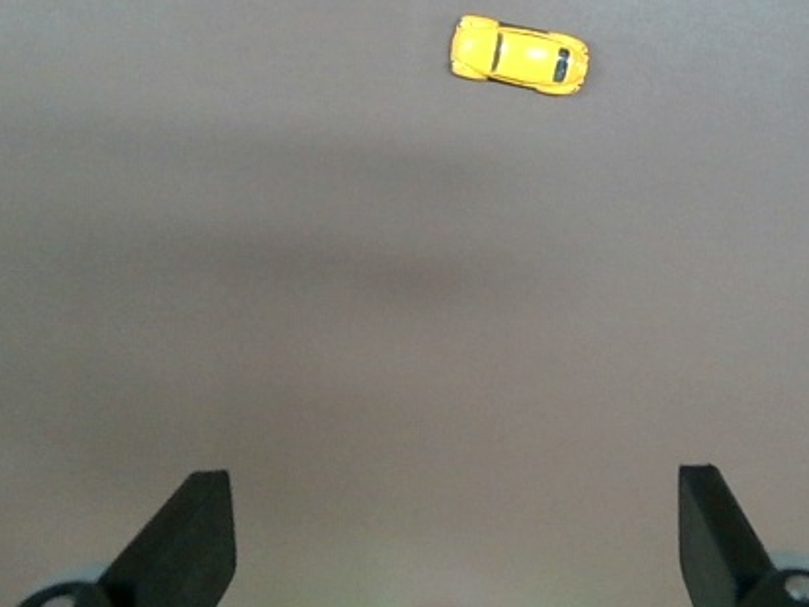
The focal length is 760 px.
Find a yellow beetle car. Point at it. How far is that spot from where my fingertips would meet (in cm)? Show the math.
Where the fingertips would meet: at (458, 478), depth ≈ 16.4 cm
Yellow beetle car: at (545, 61), depth ≈ 55.7 cm
Ahead = object depth - fingertip depth = 55.7 - 16.4 = 39.3 cm
Right of the fingertips ≈ 3.8 cm
Down from the fingertips ≈ -16.3 cm
Total distance = √(ahead² + right² + down²) = √(39.3² + 3.8² + (-16.3)²) = 42.7 cm
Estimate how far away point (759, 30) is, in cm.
58.2
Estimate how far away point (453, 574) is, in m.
0.687
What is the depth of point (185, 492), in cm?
13.9
